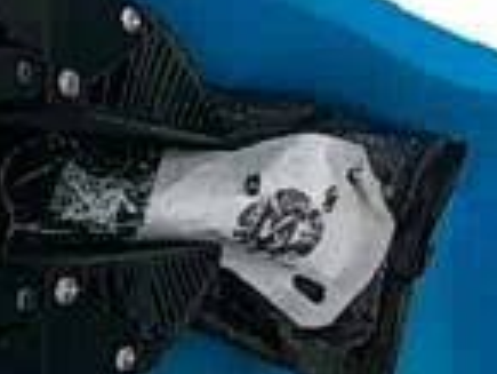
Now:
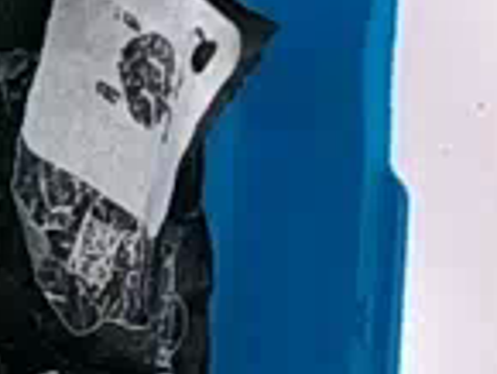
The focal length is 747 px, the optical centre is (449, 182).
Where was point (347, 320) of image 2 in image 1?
out of view
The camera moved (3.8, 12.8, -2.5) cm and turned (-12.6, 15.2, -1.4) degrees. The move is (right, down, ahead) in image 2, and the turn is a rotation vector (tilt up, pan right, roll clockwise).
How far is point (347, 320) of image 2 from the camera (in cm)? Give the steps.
In image 1: out of view, so can't triangulate
Depth by eye ~ 25.2 cm
